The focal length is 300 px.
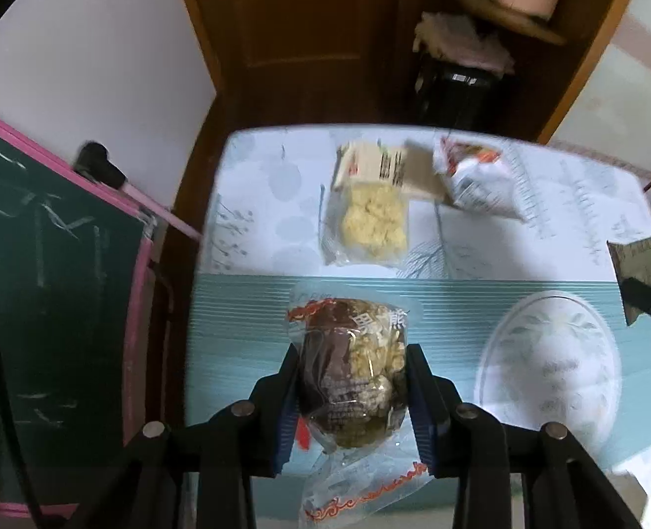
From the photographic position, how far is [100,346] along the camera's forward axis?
0.349 meters

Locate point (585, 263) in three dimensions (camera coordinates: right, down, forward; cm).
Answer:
(29.8, -0.4, 25.6)

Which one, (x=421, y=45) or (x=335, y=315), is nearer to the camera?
(x=335, y=315)

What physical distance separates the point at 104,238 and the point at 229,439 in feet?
1.496

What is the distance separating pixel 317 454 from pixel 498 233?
0.274 m

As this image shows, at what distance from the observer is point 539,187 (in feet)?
0.973

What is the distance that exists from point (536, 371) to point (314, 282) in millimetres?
230

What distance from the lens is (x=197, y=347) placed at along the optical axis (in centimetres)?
26.0

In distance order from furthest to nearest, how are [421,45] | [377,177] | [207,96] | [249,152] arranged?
[207,96] → [421,45] → [249,152] → [377,177]

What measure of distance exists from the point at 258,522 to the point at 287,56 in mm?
1499

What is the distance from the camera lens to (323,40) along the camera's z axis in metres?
1.052

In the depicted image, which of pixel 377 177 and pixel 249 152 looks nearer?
pixel 377 177

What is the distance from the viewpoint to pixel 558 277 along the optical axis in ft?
0.834

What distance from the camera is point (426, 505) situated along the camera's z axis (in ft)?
0.622

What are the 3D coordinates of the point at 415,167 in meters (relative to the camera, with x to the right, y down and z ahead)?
(0.093, -0.103, 0.300)

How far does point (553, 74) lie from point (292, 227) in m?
0.839

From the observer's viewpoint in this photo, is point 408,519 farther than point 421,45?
No

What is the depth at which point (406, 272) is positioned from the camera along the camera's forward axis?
271 millimetres

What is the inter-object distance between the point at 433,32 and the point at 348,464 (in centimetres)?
115.7

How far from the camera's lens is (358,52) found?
110.3 centimetres

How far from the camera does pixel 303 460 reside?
0.713ft

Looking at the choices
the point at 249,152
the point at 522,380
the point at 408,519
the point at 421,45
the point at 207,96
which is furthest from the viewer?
the point at 207,96

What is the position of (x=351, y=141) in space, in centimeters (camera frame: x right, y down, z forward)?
(2.8, -14.3, 33.3)
